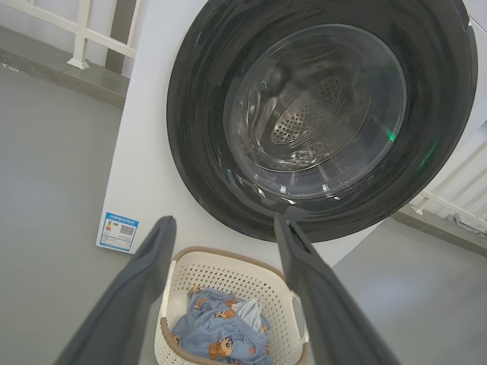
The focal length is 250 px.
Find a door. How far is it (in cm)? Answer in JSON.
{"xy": [202, 126], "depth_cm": 37.0}
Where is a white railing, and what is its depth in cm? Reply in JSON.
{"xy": [476, 172], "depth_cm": 142.0}
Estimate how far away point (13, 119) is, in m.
0.745
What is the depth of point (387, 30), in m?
0.324
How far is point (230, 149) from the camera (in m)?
0.423
